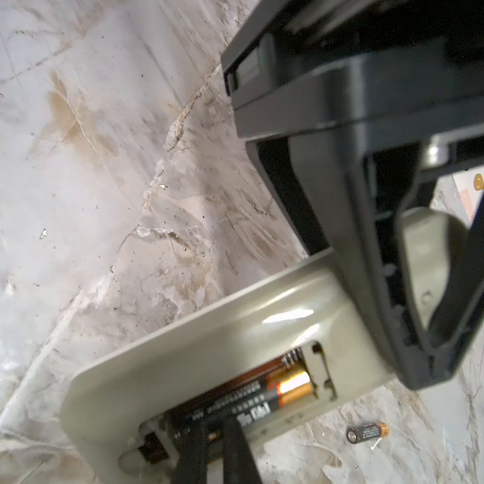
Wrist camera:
What translation of the gripper, in its own frame, lands the fingertips on the seated battery @ (260, 397)? [inches] Answer in JSON. Count right and down and forward as positive. Answer: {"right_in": 0.6, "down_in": -0.4, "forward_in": 0.2}
